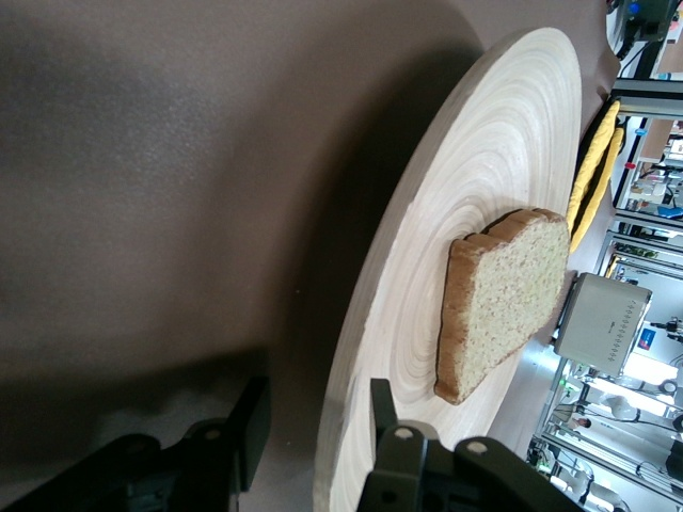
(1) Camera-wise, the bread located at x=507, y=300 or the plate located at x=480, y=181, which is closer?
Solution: Of the plate located at x=480, y=181 and the bread located at x=507, y=300, the one nearer the lens is the plate.
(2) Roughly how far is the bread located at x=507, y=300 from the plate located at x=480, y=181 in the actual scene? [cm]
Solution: The bread located at x=507, y=300 and the plate located at x=480, y=181 are 9.6cm apart.
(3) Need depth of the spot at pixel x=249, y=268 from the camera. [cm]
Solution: The z-distance from the camera to the spot at pixel x=249, y=268 is 13.7cm.
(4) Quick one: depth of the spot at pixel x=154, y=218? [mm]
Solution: The spot at pixel x=154, y=218 appears at a camera distance of 105mm.
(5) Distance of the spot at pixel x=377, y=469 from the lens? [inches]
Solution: The spot at pixel x=377, y=469 has a depth from the camera of 3.7in.
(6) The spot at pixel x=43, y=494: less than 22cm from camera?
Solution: yes
